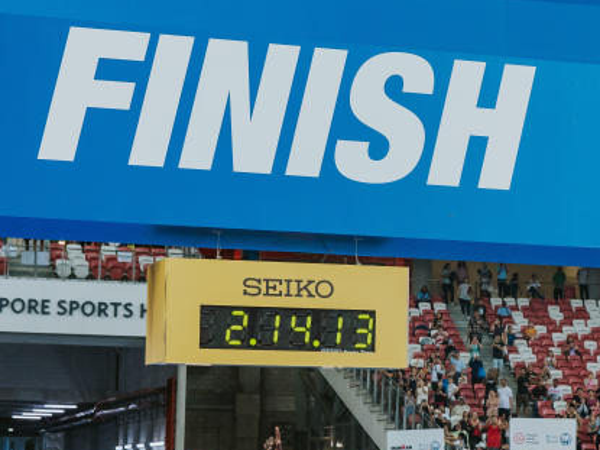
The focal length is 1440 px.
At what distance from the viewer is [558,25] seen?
10046mm

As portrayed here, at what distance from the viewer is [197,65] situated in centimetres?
944

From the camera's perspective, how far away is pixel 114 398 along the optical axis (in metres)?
37.8

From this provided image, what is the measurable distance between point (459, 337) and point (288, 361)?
74.2 ft

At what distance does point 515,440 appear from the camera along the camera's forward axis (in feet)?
58.5

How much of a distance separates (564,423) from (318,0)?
941 cm

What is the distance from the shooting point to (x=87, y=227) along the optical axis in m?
9.42

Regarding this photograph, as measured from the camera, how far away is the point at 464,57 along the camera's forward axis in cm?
985

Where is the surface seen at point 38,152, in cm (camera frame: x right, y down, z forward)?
(-164, -45, 918)

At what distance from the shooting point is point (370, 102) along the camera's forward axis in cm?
967

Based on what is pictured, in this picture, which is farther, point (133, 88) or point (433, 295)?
point (433, 295)

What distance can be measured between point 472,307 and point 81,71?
971 inches

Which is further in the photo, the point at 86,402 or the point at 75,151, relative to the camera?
the point at 86,402

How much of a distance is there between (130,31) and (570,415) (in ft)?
64.0

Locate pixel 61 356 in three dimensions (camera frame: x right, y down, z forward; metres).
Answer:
(-6.12, 3.39, 37.15)

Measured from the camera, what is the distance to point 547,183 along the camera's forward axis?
32.4 ft

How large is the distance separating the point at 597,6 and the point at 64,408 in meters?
34.7

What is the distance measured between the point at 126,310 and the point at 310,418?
6386 millimetres

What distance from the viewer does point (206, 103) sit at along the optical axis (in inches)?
371

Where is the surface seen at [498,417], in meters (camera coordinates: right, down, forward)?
(3.79, 3.68, 27.23)
